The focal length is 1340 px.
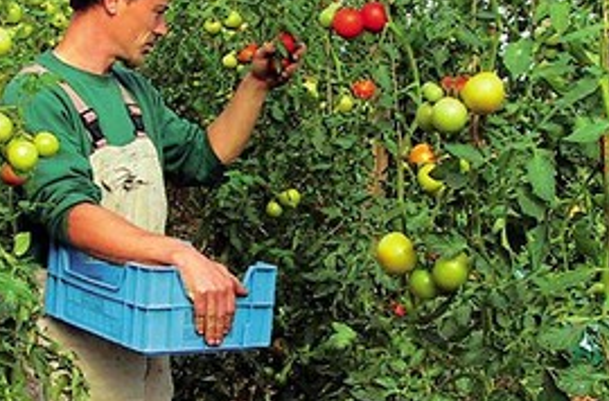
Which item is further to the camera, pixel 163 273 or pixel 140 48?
pixel 140 48

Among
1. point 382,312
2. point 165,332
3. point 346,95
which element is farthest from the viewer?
point 346,95

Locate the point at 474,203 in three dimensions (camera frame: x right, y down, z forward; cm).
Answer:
(26, 1, 206)

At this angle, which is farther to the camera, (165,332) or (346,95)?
(346,95)

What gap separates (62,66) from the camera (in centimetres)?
265

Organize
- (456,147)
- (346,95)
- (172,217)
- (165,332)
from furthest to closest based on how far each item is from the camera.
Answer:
1. (172,217)
2. (346,95)
3. (165,332)
4. (456,147)

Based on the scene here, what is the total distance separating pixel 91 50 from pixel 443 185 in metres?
0.89

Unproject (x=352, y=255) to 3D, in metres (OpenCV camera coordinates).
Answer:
(0.10, 0.11, 2.68)

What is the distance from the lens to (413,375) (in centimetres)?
228

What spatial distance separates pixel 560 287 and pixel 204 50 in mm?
2161

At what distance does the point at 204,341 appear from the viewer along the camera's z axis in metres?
2.29

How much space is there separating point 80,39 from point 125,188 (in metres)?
0.32

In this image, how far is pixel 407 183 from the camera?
263 cm

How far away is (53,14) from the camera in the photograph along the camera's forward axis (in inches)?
163

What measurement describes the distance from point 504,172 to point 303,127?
1.44 m

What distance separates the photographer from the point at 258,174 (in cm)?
346

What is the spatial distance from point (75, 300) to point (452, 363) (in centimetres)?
75

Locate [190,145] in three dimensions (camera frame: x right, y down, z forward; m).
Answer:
(-0.25, -0.12, 2.98)

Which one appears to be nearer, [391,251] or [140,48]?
[391,251]

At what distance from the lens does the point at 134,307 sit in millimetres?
2276

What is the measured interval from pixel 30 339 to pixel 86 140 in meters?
0.48

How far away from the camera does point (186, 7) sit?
162 inches

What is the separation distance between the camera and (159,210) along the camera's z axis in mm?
2740
